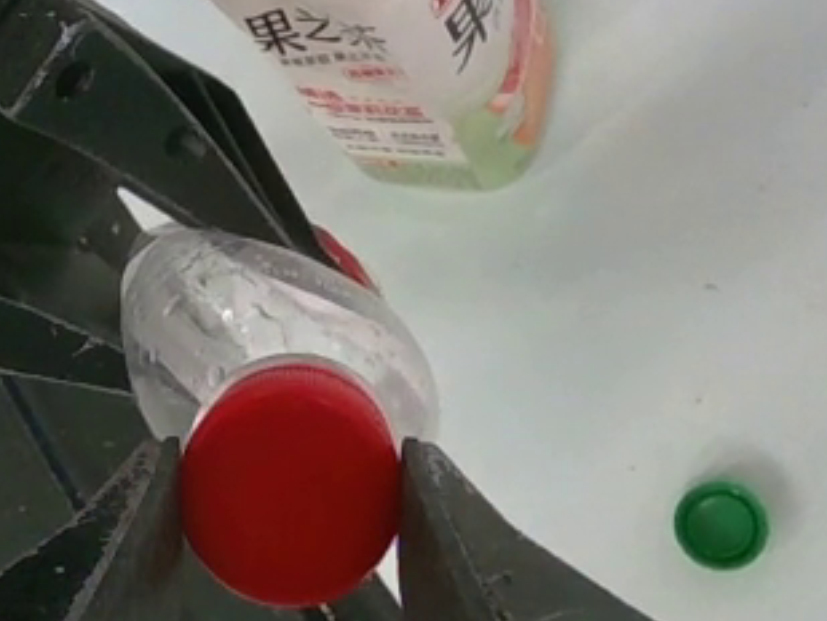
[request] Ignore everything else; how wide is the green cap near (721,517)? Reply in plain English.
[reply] The green cap near (721,517) has a width of 3.0 centimeters.
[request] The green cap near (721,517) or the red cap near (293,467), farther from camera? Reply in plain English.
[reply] From the camera's viewpoint, the farther of the green cap near (721,517) and the red cap near (293,467) is the green cap.
